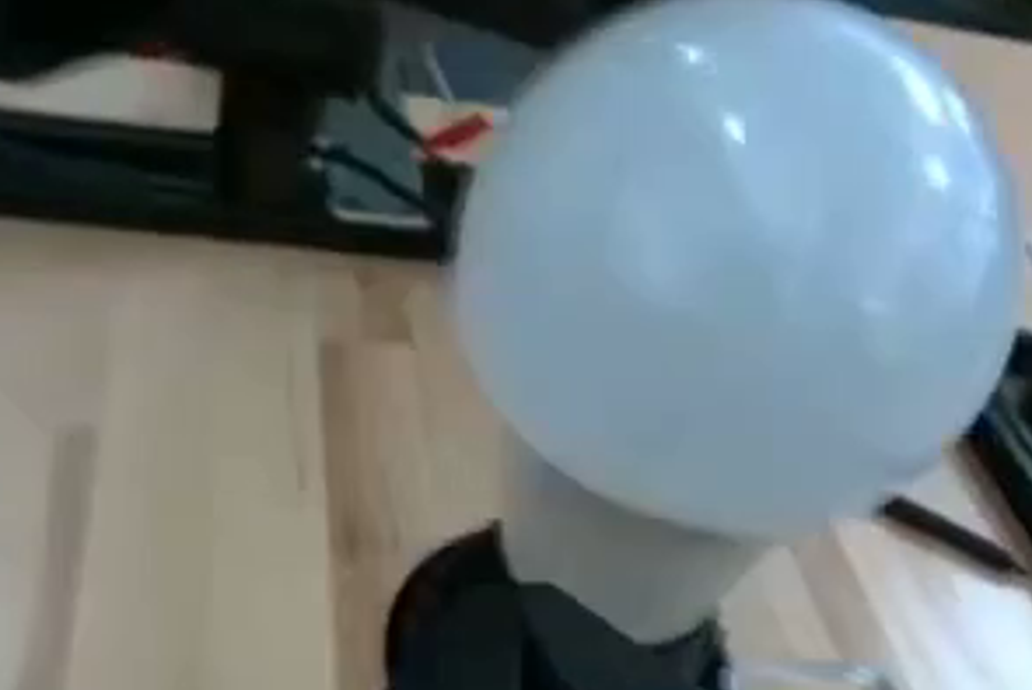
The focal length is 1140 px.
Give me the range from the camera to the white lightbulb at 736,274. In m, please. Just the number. 0.101
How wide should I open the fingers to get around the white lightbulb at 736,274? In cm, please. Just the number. 5.3
